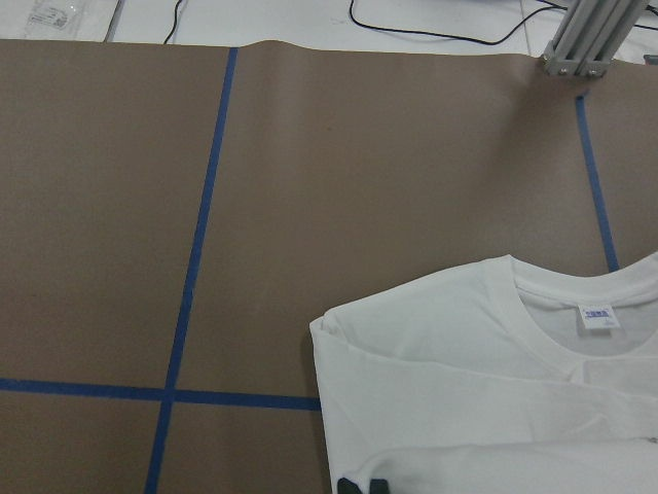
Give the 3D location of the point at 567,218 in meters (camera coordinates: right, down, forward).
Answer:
(0.235, -0.031, 0.474)

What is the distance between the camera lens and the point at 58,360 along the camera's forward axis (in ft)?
1.367

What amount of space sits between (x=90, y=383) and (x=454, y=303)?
326mm

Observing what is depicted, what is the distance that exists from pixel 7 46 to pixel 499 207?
1.991 ft

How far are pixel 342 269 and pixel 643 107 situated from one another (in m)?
0.391

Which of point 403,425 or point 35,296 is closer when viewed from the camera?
point 403,425

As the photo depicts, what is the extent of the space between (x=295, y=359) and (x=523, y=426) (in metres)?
0.195

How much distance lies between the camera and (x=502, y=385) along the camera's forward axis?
1.323ft

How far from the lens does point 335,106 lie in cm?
53.7

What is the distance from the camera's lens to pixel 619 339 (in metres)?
0.419

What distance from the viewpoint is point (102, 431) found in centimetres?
39.2

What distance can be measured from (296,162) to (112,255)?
0.205 metres

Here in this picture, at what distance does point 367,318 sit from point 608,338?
21.2 centimetres

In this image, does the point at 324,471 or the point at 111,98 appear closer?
the point at 324,471

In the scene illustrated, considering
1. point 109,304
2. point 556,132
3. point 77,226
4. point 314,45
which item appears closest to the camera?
point 109,304

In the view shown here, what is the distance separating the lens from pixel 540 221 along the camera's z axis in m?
0.473

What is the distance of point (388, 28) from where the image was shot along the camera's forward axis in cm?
73.5

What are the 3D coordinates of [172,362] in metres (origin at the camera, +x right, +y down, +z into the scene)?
(-0.137, 0.098, 0.416)

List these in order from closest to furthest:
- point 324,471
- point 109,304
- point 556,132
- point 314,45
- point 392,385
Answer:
point 324,471 → point 392,385 → point 109,304 → point 556,132 → point 314,45

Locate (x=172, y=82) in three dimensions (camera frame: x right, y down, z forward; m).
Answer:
(-0.182, -0.193, 0.553)

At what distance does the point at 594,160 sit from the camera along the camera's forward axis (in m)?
0.504

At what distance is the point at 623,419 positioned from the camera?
39.0 centimetres

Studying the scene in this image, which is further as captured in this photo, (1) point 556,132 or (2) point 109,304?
(1) point 556,132
